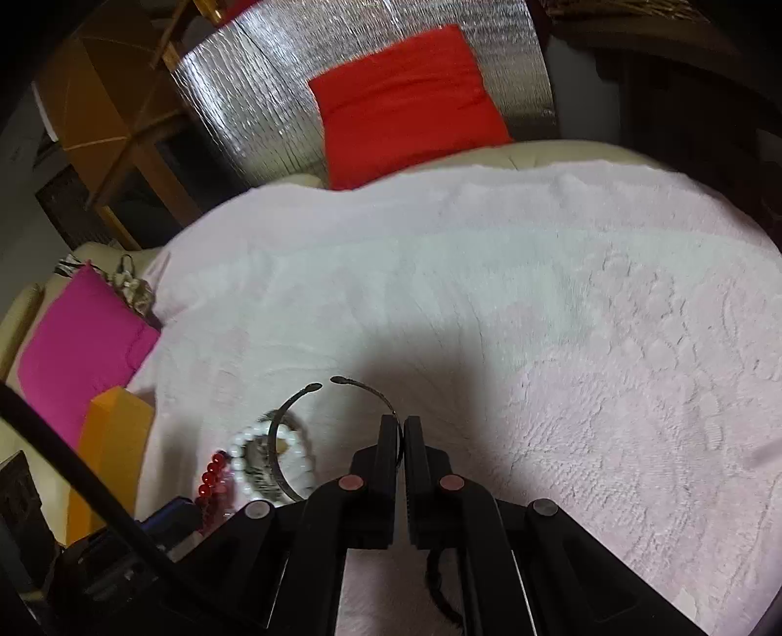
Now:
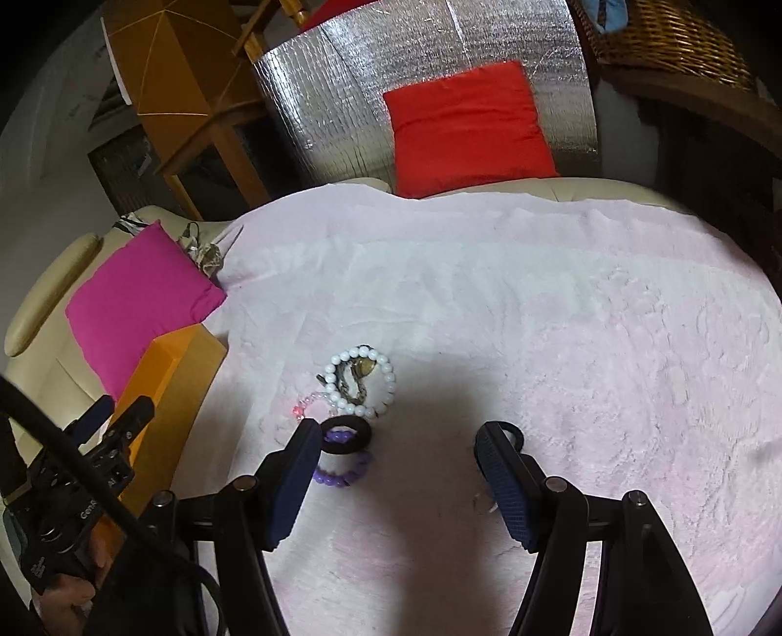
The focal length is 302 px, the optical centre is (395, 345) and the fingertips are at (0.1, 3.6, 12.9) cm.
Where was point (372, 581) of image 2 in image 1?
out of view
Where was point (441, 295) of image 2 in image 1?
[371, 321]
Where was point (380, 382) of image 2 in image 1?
[296, 470]
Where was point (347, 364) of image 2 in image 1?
[255, 444]
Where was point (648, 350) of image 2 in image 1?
[671, 374]
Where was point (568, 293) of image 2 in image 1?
[550, 299]
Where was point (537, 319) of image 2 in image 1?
[510, 349]
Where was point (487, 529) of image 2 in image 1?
out of view
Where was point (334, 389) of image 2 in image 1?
[244, 479]
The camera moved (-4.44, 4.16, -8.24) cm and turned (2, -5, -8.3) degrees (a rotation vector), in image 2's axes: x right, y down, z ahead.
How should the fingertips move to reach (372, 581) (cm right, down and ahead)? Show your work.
Match in image 1: out of view, so can't triangulate
Depth by eye: about 15.3 cm
Right of the camera: about -1.5 cm
Down from the camera: about 15.5 cm
From the fingertips = (right, down, depth) - fingertips = (-1.5, 15.5, 15.3) - (0.1, 3.6, 12.9) = (-1.6, 11.9, 2.4) cm
Is that point where the fingertips would close? no
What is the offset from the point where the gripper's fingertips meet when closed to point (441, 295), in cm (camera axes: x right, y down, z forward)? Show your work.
Match in image 1: (371, 321)
Lens distortion: small
Corrected for the turn = (371, 321) rotated by (-2, 5, 8.3) degrees = (400, 330)
Disparity in x = 400 - 441 = -41 px
Pixels from centre = 400 - 395 = 5 px
Depth = (focal length * move right - pixels from centre * move ahead) / disparity = (302 * (-4.44) - 5 * (-8.24)) / (-41) = (-1340.88 - (-41.2)) / (-41) = -1299.68 / (-41) = 31.7 cm
Right of the camera = (x - centre x) * depth / focal length = (441 - 395) * 31.7 / 302 = 4.8 cm
Down from the camera = (y - centre y) * depth / focal length = (295 - 345) * 31.7 / 302 = -5.2 cm
From the fingertips = (right, down, depth) - fingertips = (4.8, -5.2, 31.7) - (0.1, 3.6, 12.9) = (4.7, -8.8, 18.8) cm
Is that point where the fingertips would close? no
